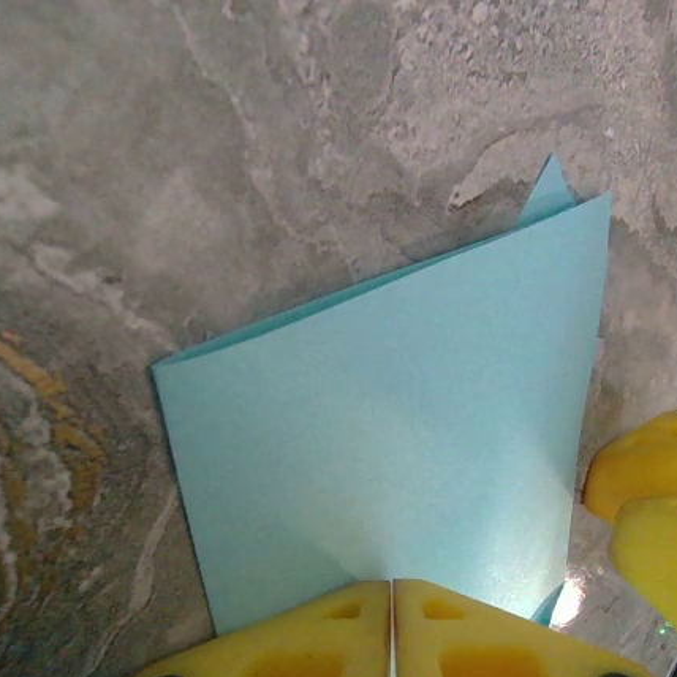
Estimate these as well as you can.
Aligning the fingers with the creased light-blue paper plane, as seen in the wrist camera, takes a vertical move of 29mm up.
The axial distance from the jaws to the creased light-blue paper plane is 5mm.
